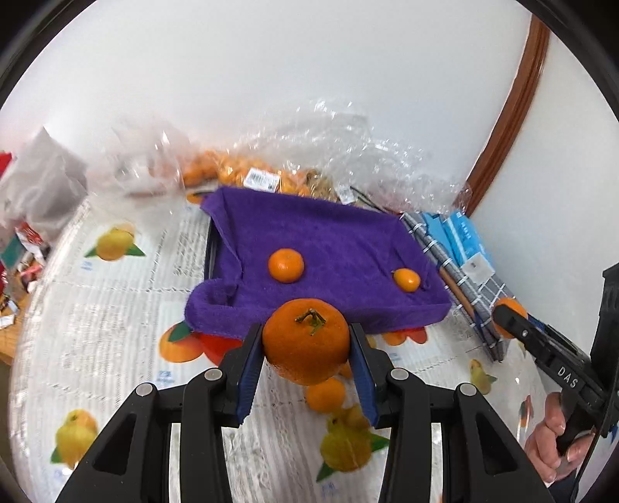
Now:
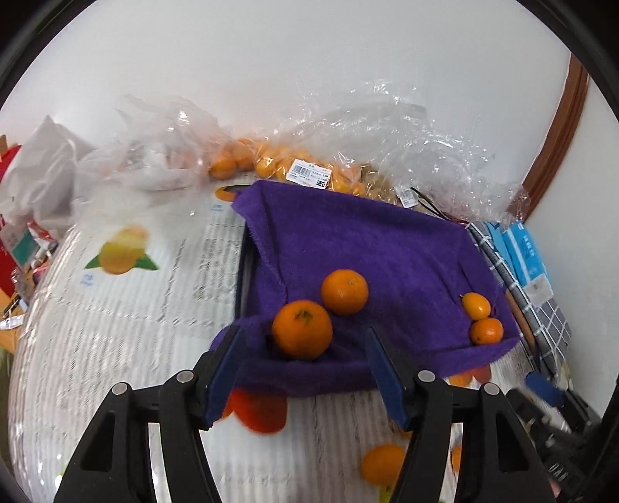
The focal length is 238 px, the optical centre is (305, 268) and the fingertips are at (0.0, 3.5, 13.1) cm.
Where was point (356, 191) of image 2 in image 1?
[301, 192]
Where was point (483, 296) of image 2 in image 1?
[413, 271]
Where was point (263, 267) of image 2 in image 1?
[225, 250]
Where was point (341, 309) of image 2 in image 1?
[284, 279]
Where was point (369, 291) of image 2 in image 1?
[308, 267]
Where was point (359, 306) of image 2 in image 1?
[297, 276]
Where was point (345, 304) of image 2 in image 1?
[286, 275]
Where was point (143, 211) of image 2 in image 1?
[131, 211]
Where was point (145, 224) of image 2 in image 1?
[133, 221]
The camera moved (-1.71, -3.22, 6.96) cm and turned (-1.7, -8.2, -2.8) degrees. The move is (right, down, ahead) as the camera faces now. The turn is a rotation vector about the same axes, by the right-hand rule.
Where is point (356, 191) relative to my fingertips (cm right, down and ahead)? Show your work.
Match in image 1: (301, 192)
Lens distortion: too large to triangulate
Depth ≈ 32.7 cm
Right of the camera ≈ 7.4 cm
Down from the camera ≈ -11.2 cm
Offset = (right, down, depth) - fingertips = (7.4, -11.2, 32.7) - (0.0, 3.5, 13.1) = (7.4, -14.7, 19.6) cm
Is that point where the fingertips would close? no
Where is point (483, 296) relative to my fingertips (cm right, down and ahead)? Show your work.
Match in image 1: (413, 271)
Lens distortion: too large to triangulate
Depth ≈ 23.3 cm
Right of the camera ≈ 22.0 cm
Down from the camera ≈ 3.4 cm
Offset = (right, down, depth) - fingertips = (22.0, 3.4, 23.3) - (0.0, 3.5, 13.1) = (22.0, -0.1, 10.2) cm
Is that point where the fingertips would close? no
